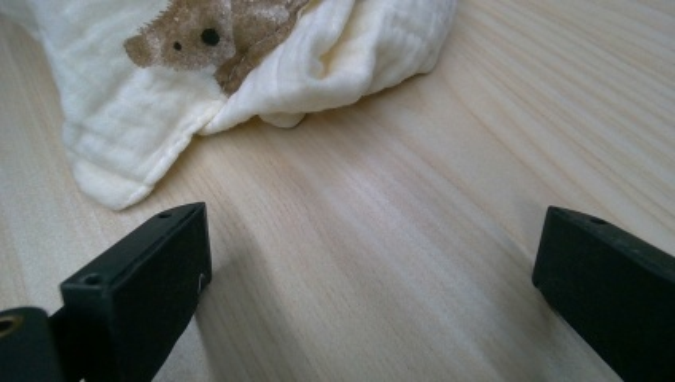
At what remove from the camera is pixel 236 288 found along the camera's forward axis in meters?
0.097

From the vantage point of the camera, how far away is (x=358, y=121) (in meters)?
0.124

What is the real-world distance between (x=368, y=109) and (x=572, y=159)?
72mm

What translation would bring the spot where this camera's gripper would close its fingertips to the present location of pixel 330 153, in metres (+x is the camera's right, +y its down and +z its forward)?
(-0.011, -0.019, 0.005)

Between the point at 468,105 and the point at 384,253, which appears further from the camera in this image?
the point at 468,105

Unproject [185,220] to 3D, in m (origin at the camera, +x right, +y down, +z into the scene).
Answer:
(-0.031, 0.006, 0.070)

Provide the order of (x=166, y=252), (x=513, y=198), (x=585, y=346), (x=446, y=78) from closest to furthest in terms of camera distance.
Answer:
(x=166, y=252) < (x=585, y=346) < (x=513, y=198) < (x=446, y=78)

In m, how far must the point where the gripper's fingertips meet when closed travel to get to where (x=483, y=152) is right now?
0.046

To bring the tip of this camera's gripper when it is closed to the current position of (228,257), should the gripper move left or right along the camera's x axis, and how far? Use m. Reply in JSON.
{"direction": "left", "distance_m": 0.041}

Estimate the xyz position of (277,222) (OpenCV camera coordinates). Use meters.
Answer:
(-0.018, 0.010, 0.106)

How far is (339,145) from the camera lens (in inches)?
4.69

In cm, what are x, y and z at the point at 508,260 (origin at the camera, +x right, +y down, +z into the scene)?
(5.0, 2.0, 10.0)

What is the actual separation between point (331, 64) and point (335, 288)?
66mm

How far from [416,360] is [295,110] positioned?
0.078m

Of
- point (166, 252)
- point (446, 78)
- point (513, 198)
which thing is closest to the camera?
point (166, 252)

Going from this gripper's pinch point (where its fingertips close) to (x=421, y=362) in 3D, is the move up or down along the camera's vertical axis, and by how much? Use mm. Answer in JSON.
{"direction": "down", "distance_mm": 37}

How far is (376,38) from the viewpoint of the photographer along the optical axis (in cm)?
10.4

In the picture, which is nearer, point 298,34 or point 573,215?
point 573,215

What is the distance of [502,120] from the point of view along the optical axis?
0.124m

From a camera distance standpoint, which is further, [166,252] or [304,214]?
[304,214]

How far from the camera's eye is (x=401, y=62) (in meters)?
0.119

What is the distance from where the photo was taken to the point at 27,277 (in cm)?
9.9

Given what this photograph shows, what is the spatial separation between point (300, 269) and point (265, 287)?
0.011 m

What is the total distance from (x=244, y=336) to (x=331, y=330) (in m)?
0.023

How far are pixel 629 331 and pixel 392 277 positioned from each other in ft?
0.170

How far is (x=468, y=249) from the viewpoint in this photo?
0.334 feet

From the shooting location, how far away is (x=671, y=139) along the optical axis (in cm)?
12.0
